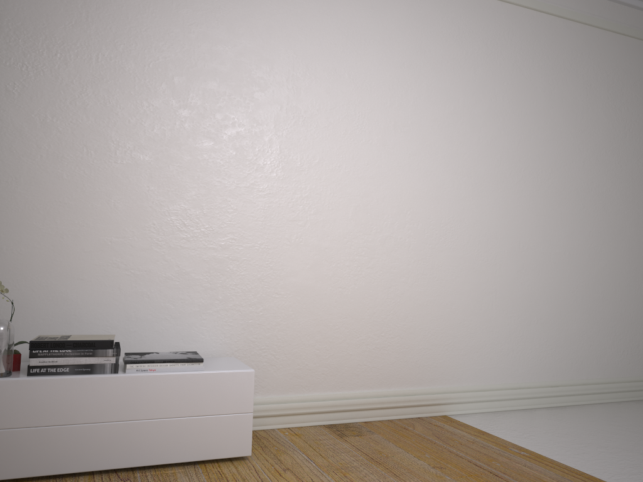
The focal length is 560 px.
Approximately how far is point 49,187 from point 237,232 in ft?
3.20

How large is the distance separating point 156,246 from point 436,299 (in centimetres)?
179

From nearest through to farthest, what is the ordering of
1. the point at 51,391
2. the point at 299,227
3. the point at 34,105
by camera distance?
the point at 51,391, the point at 34,105, the point at 299,227

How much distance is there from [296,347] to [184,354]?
750 mm

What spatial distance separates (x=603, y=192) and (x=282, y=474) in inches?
129

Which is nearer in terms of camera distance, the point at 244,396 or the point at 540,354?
the point at 244,396

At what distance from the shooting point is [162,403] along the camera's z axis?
2464mm

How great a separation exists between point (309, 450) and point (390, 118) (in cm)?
207

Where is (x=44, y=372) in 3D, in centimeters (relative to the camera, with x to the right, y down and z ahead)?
(-125, 55, 233)

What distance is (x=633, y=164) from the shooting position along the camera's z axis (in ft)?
14.6

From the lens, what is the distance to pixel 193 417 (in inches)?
99.0

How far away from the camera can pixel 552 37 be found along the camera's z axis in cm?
419

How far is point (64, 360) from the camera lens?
235cm

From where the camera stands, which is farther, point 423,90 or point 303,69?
point 423,90

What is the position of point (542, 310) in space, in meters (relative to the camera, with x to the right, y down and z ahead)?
(1.43, 0.50, 4.01)

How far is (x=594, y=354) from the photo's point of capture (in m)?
4.19

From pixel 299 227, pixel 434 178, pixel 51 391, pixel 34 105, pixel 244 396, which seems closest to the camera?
pixel 51 391

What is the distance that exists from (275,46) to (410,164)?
1125 mm

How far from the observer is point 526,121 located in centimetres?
405

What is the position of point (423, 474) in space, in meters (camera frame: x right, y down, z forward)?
(0.36, 1.04, 2.49)

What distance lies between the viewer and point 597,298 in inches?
166

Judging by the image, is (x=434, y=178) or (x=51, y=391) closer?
(x=51, y=391)

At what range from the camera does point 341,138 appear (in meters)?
3.46
